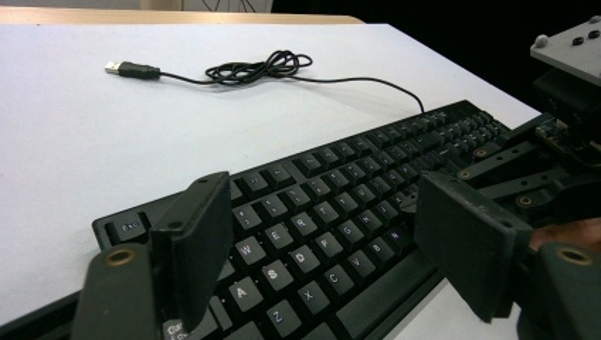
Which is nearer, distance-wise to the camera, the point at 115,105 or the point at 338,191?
the point at 338,191

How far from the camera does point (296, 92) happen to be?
1.104 feet

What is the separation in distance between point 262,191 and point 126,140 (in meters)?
0.109

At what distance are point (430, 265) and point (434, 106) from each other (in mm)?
271

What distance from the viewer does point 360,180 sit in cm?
23.7

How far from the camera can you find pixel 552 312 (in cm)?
5.3

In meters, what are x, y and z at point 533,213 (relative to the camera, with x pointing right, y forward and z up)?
(0.127, 0.165, -0.024)

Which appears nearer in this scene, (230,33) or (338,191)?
(338,191)

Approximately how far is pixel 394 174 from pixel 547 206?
0.106m

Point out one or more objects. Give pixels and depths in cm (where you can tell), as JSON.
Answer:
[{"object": "letter keys", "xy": [312, 227], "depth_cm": 19.2}, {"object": "cable coil", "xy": [258, 67]}]

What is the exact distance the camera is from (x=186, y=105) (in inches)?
10.61

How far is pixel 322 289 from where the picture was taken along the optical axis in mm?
169

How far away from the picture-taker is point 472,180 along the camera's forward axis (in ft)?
0.631

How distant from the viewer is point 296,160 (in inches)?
9.14

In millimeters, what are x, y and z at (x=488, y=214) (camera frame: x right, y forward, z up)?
(44, 71, -11)

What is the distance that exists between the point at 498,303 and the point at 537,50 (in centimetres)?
15.2

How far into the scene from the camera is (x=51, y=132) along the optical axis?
208 mm

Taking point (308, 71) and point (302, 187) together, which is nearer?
point (302, 187)
